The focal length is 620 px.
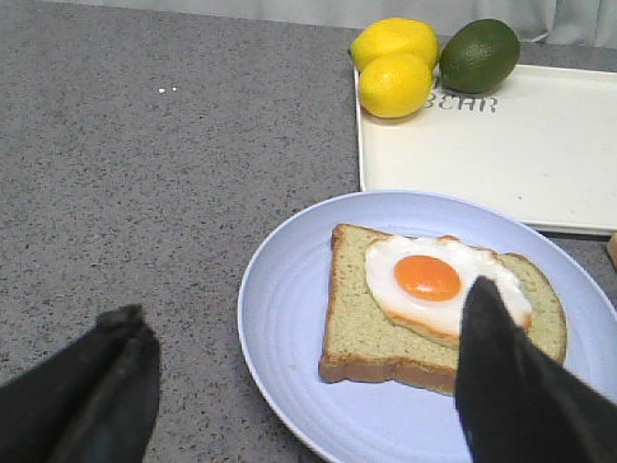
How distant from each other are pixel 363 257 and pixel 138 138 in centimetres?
23.9

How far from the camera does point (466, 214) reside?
0.443 m

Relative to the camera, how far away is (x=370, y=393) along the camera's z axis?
354 mm

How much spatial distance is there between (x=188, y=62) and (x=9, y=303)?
13.17 inches

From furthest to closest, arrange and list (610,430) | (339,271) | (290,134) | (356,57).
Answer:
1. (356,57)
2. (290,134)
3. (339,271)
4. (610,430)

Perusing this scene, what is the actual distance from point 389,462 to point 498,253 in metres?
0.160

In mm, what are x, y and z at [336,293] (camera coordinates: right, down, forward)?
(17, 37, 379)

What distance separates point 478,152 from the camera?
0.548 metres

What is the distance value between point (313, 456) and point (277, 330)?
0.246 feet

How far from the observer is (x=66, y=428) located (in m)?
0.080

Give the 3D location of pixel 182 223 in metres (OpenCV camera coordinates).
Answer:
(-0.091, -0.006, 0.451)

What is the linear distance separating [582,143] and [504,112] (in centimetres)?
7.7

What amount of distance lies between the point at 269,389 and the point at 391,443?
72 millimetres

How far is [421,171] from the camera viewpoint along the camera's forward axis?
0.521 m

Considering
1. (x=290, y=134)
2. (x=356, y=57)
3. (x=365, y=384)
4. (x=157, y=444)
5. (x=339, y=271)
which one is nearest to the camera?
(x=157, y=444)

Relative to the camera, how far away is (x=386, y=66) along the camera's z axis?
0.554 meters

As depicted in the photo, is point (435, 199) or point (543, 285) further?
point (435, 199)

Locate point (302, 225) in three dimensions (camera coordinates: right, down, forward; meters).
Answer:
(-0.004, -0.004, 0.420)

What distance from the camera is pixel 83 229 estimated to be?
43.8 centimetres

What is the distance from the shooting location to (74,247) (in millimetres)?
424

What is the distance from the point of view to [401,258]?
391 millimetres

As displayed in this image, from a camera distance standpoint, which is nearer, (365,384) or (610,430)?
(610,430)
